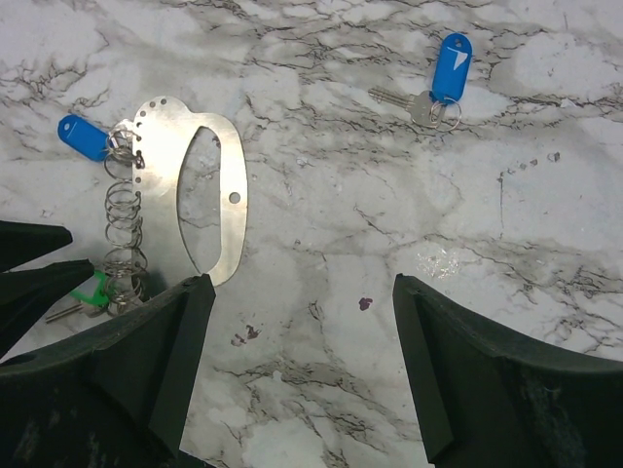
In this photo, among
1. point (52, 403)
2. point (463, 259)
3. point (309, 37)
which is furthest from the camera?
point (309, 37)

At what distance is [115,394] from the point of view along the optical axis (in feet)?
0.265

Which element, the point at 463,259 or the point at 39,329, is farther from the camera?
the point at 39,329

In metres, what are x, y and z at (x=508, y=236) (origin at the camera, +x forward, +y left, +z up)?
(0.247, -0.126, 0.000)

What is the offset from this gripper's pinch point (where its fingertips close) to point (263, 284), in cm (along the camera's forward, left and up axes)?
(11.2, 2.9, -1.3)

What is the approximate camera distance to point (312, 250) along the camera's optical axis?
0.259 meters

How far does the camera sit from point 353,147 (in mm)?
261

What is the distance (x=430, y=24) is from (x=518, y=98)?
0.258 ft

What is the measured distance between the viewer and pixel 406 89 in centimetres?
26.1

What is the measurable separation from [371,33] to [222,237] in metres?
0.177

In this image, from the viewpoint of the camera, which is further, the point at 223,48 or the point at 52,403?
the point at 223,48

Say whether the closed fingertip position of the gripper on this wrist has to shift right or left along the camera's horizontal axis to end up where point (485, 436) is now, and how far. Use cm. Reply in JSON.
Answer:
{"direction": "right", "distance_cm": 3.8}

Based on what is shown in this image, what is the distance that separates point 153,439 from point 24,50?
0.332 metres

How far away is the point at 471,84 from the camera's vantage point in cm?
25.6

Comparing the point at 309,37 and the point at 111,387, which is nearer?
the point at 111,387

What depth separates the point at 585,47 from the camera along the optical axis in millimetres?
251

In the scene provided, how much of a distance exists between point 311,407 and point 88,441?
0.651 feet

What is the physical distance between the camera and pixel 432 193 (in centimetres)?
25.4

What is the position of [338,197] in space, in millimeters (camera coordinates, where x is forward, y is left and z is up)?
(260, -16, 27)

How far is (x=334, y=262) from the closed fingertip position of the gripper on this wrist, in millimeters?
109

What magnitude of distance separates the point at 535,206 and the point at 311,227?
147mm

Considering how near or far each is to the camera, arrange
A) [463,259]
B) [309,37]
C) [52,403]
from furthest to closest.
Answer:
[309,37] > [463,259] > [52,403]

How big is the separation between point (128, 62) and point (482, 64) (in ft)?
0.839

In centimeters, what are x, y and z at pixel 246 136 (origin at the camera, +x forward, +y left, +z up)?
(27.0, 4.8, 7.1)

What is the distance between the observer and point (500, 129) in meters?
0.252

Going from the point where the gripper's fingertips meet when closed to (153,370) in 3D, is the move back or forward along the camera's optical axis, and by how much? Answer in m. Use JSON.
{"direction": "back", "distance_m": 0.050}

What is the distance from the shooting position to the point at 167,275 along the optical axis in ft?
0.880
